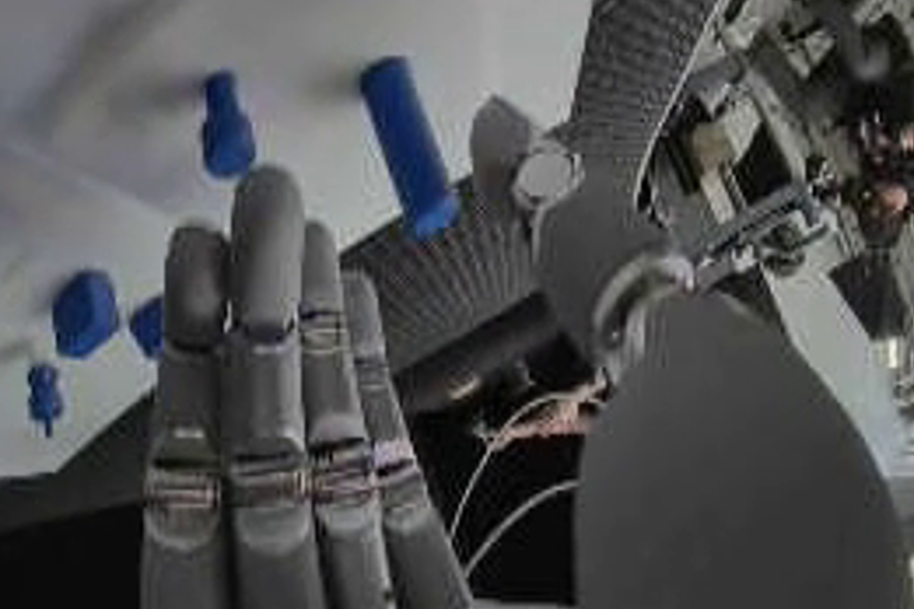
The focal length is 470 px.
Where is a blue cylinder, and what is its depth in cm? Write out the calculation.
Position in the image: (397, 120)
Endpoints: (378, 60), (439, 232)
Span in pixels = sqrt((439 - 378)^2 + (232 - 60)^2) = 182 px
Physical span ≈ 4.7 cm
Depth = focal length * physical span / span in pixels = 470 * 4.7 / 182 = 12.1 cm
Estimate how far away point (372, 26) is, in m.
0.115
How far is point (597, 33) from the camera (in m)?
0.183
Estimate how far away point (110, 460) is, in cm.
30.4
